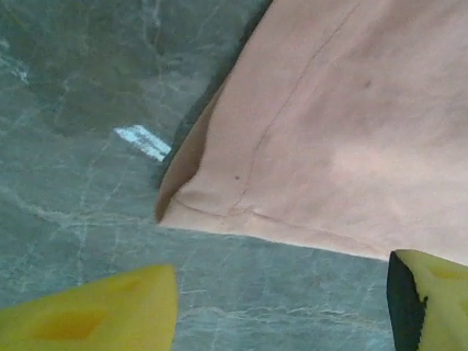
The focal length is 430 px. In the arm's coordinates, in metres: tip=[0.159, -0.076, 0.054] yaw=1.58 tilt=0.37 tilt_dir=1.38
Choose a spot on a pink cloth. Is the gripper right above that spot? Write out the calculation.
Pink cloth: pixel (427, 94)
Going straight down, the gripper lands at: (227, 157)
Error right in the picture: about 0.072 m
Error up in the picture: about 0.006 m
Picture right, in the arm's axes = (cos(yaw), sin(yaw)) = (cos(1.58), sin(1.58)) = (-0.009, 1.000)
Picture up, in the arm's axes = (-sin(yaw), cos(yaw)) = (-1.000, -0.009)
Move = error right * picture right + error up * picture up = 0.072 * (-0.009, 1.000) + 0.006 * (-1.000, -0.009) = (-0.007, 0.072) m
New position = tip + move = (0.159, -0.076) + (-0.007, 0.072) = (0.152, -0.004) m
Distance to move = sqrt((-0.007)^2 + 0.072^2) = 0.072 m
Lined up (within 0.02 m)? 0.072 >= 0.02, so no
